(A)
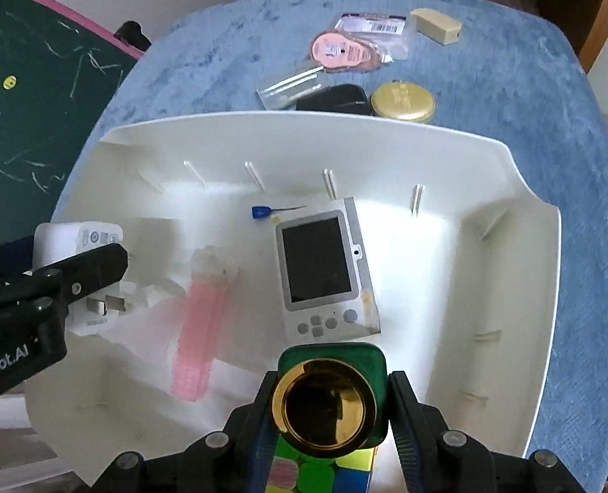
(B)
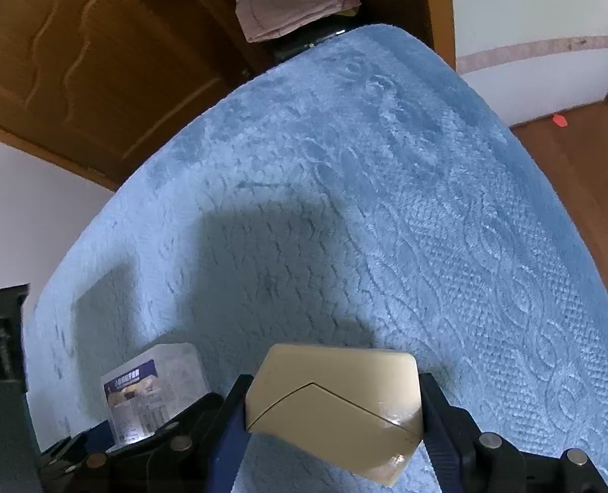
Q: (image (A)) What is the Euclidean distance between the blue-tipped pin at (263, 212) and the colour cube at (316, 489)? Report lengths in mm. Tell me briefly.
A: I'd say 186 millimetres.
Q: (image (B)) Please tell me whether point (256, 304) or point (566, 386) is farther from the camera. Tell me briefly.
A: Farther: point (256, 304)
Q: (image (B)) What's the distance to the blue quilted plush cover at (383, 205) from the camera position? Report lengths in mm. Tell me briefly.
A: It's about 156 millimetres away.
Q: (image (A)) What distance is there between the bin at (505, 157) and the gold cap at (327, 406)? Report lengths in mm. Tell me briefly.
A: Somewhere around 139 millimetres.
